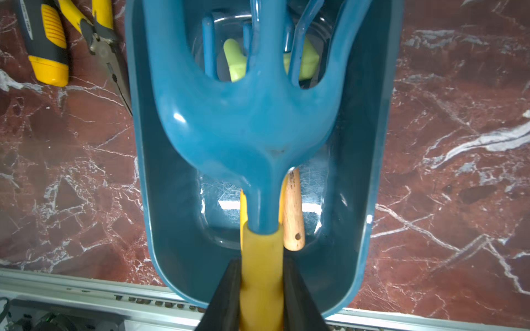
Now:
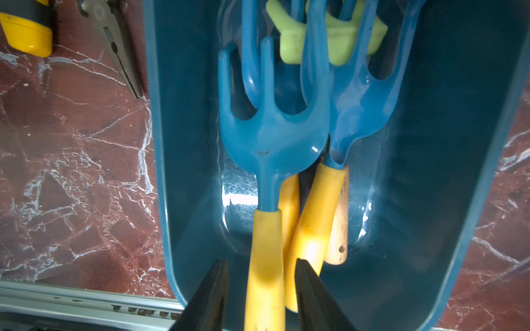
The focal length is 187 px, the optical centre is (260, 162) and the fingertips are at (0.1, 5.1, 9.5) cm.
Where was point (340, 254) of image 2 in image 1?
[297, 241]
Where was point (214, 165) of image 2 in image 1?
[193, 168]
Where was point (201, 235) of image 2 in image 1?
[182, 229]
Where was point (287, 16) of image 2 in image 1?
[238, 52]
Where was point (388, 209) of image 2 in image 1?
[336, 203]
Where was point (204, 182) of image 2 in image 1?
[184, 183]
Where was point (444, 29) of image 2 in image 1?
[356, 57]
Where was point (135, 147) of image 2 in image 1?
[132, 155]
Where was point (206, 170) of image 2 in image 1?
[186, 173]
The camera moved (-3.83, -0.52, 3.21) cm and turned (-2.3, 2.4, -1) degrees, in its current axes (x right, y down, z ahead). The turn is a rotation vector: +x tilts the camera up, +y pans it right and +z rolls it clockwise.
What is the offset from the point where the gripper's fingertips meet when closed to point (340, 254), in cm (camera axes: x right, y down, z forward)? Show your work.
Same point in image 1: (297, 241)
Lens distortion: small
With the camera's turn undone = (297, 241) rotated by (2.3, -2.4, 1) degrees = (287, 232)
Parallax in x = 287 - 340 = -53 px
Pixels from centre = 287 - 260 = 27 px
Depth = (focal length * move right - pixels from centre * move ahead) / parallax = (187 * (-3.83) - 27 * 3.21) / (-53) = (-716.21 - 86.67) / (-53) = -802.88 / (-53) = 15.1 cm
Right of the camera: about 6.6 cm
Down from the camera: about 7.0 cm
Offset = (right, down, depth) - fingertips = (6.6, 7.0, 15.1) - (0.1, 5.1, 9.5) = (6.5, 1.9, 5.6) cm
Between the fingers? no
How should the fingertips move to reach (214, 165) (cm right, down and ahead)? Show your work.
Same point in image 1: (193, 168)
Lens distortion: small
With the camera's turn undone = (193, 168) rotated by (2.3, -2.4, 1) degrees = (184, 159)
Parallax in x = 184 - 214 = -30 px
Pixels from centre = 184 - 260 = -76 px
Depth = (focal length * move right - pixels from centre * move ahead) / parallax = (187 * (-3.83) - (-76) * 3.21) / (-30) = (-716.21 - (-243.96)) / (-30) = -472.25 / (-30) = 15.7 cm
Right of the camera = (x - centre x) * depth / focal length = (214 - 260) * 15.7 / 187 = -3.9 cm
Down from the camera = (y - centre y) * depth / focal length = (165 - 162) * 15.7 / 187 = 0.3 cm
Offset = (right, down, depth) - fingertips = (-3.9, 0.3, 15.7) - (0.1, 5.1, 9.5) = (-4.0, -4.8, 6.2) cm
Between the fingers? no
